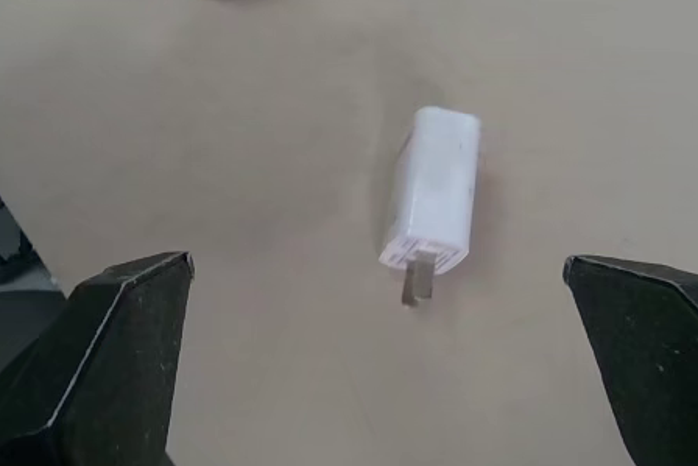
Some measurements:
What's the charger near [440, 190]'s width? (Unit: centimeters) 2.4 centimetres
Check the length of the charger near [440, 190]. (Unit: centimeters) 6.3 centimetres
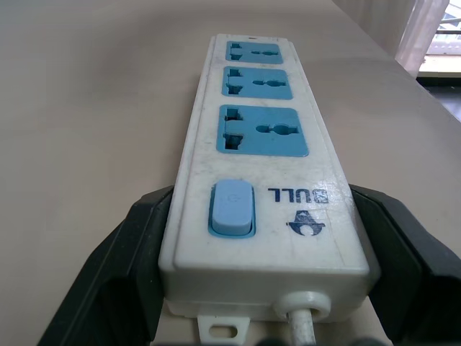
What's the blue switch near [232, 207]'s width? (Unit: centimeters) 1.1 centimetres
